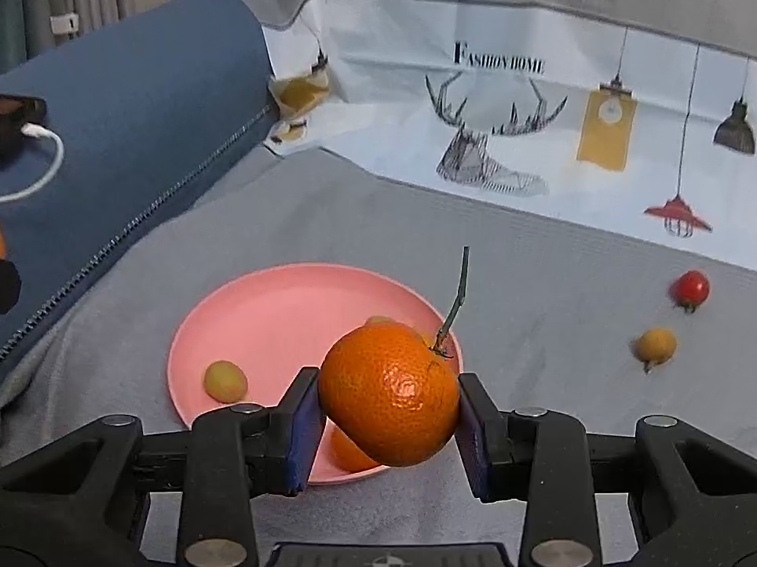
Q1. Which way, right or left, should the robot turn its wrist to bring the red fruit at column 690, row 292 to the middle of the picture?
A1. right

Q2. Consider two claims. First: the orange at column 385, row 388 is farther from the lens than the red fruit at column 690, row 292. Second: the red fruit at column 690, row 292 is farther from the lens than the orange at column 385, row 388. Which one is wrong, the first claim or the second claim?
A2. the first claim

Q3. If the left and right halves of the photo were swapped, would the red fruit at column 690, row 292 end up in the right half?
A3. no

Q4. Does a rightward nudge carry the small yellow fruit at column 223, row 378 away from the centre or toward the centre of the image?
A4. toward the centre

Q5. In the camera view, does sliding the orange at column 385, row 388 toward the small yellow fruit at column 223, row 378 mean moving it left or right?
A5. left

